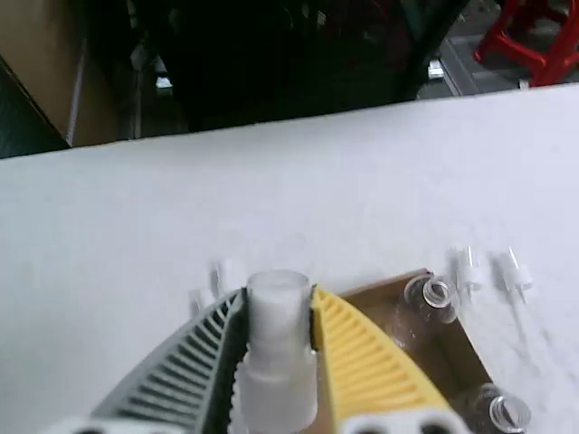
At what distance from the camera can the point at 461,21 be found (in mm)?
1949

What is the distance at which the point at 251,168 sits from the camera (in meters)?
0.487

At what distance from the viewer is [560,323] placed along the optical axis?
0.386 meters

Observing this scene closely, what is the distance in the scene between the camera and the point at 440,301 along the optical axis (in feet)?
0.938

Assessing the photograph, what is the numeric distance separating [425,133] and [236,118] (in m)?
0.370

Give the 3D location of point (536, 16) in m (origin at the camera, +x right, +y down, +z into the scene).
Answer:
(1.055, -0.869, 1.748)

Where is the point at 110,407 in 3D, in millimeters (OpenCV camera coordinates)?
(-35, 37, 81)

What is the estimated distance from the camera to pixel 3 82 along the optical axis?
0.930 meters

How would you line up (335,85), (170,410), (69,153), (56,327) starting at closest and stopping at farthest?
(170,410), (56,327), (69,153), (335,85)

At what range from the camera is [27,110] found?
39.58 inches

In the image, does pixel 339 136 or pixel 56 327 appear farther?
pixel 339 136

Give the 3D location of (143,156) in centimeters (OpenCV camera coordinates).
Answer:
(-17.9, -7.6, 49.8)

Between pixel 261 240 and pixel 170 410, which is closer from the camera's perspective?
pixel 170 410

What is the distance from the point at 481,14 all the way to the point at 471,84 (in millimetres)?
541

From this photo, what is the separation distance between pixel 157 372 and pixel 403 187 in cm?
41.8

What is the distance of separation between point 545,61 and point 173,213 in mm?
1718

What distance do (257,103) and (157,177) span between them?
304mm

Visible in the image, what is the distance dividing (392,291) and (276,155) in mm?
219

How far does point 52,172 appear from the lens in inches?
19.12

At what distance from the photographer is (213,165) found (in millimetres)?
490

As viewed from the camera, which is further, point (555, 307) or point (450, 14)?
point (450, 14)

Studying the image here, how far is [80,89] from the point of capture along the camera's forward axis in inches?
51.88

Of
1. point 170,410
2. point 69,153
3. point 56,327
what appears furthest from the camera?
point 69,153
